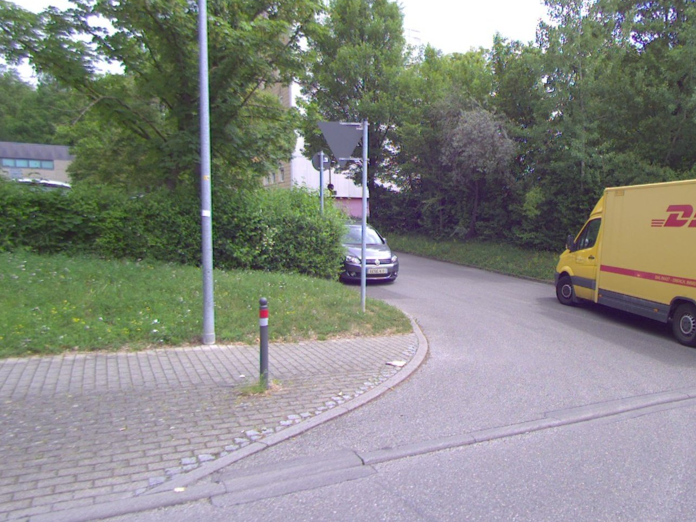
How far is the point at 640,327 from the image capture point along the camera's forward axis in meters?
9.44

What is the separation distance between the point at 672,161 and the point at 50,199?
16.5m

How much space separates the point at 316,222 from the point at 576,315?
586 centimetres

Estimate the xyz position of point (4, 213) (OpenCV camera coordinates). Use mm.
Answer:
(-5700, -773, 9863)

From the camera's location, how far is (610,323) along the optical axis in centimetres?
979

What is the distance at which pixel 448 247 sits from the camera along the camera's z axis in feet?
71.2

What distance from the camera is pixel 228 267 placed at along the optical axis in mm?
10997

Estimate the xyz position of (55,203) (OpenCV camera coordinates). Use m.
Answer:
(-5.03, -0.97, 10.12)

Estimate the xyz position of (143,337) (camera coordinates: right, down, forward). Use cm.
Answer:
(-251, 91, 713)

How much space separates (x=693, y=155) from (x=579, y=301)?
7.52 metres

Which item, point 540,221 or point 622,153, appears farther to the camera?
point 540,221

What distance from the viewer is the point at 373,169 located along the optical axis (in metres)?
27.2

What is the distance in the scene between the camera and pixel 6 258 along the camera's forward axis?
9068mm

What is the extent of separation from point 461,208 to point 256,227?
43.9 feet

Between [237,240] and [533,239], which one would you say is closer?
[237,240]

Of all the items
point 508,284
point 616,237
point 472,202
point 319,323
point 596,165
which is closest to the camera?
point 319,323

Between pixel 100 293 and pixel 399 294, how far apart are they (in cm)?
653

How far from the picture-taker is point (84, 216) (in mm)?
10347

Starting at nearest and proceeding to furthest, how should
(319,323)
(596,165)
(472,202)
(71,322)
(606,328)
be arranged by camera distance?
(71,322) → (319,323) → (606,328) → (596,165) → (472,202)

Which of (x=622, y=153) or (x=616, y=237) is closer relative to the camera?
(x=616, y=237)

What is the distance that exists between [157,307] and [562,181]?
1414 cm

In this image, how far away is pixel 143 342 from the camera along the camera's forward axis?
7.03 metres

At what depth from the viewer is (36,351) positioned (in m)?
6.55
